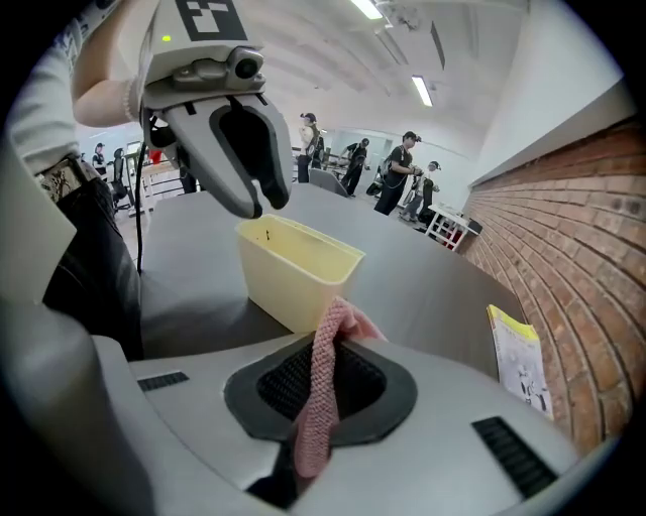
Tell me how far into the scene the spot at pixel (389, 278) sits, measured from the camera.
~11.5 inches
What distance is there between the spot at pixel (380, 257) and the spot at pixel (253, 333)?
~12.0 inches
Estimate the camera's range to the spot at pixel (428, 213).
~107.4 inches
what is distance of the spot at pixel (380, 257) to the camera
~13.9 inches
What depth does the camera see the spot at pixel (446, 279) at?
~13.1 inches
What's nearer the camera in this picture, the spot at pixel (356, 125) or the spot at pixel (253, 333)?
the spot at pixel (253, 333)
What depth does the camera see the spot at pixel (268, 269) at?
~5.9 inches
